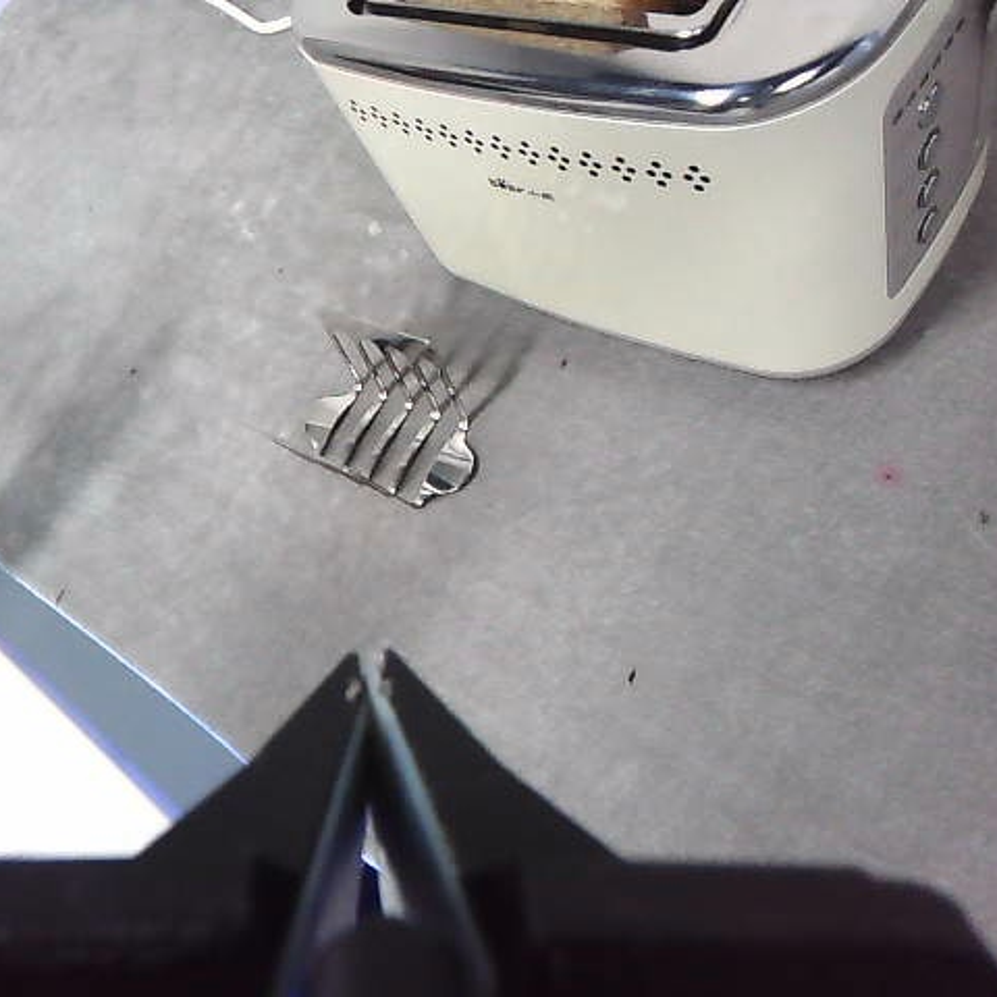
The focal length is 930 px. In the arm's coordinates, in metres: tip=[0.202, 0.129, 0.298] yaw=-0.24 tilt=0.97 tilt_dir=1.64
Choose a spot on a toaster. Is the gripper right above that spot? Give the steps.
Toaster: at (725, 181)
Where the gripper would land: (673, 937)
Error right in the image ≈ 0.068 m
Error up in the image ≈ 0.206 m
Image right, in the arm's axes = (cos(yaw), sin(yaw)) = (cos(-0.24), sin(-0.24)) = (0.971, -0.238)
Image up, in the arm's axes = (-sin(yaw), cos(yaw)) = (0.238, 0.971)
Move = error right · image right + error up · image up = 0.068 · (0.971, -0.238) + 0.206 · (0.238, 0.971) = (0.115, 0.184) m
Goal = tip + move = (0.202, 0.129) + (0.115, 0.184) = (0.317, 0.313) m
Distance to move = √(0.115² + 0.184²) = 0.217 m
Lined up (within 0.02 m)? 0.217 ≥ 0.02, so no
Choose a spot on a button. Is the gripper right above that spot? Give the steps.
Button: at (929, 150)
Where the gripper would land: (673, 937)
Error right in the image ≈ 0.135 m
Error up in the image ≈ 0.228 m
Image right, in the arm's axes = (cos(yaw), sin(yaw)) = (cos(-0.24), sin(-0.24)) = (0.971, -0.238)
Image up, in the arm's axes = (-sin(yaw), cos(yaw)) = (0.238, 0.971)
Move = error right · image right + error up · image up = 0.135 · (0.971, -0.238) + 0.228 · (0.238, 0.971) = (0.185, 0.189) m
Goal = tip + move = (0.202, 0.129) + (0.185, 0.189) = (0.387, 0.318) m
Distance to move = √(0.185² + 0.189²) = 0.264 m
Lined up (within 0.02 m)? 0.264 ≥ 0.02, so no
